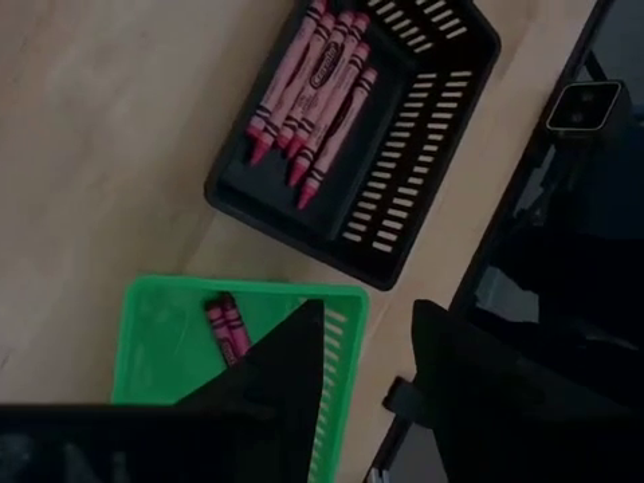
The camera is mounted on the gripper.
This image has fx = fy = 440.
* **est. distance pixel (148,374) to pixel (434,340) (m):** 0.18
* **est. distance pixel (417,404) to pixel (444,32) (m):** 0.25
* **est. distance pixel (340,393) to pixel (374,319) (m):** 0.08
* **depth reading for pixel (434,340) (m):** 0.09
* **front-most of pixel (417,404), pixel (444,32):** pixel (444,32)
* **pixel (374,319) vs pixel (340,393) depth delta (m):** 0.08
